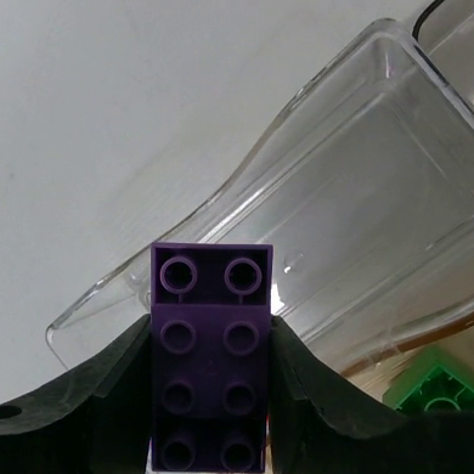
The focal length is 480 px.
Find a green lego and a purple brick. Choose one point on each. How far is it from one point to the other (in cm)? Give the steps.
Green lego: at (436, 382), depth ≈ 18.1 cm
Purple brick: at (210, 288), depth ≈ 13.2 cm
Gap in the image plane ≈ 9.3 cm
Depth gap = 18.1 - 13.2 = 4.9 cm
Total distance = sqrt(gap in the image plane^2 + depth gap^2) = sqrt(9.3^2 + 4.9^2) = 10.5 cm
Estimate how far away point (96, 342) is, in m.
0.25
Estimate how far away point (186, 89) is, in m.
0.21
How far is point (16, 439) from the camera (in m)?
0.05
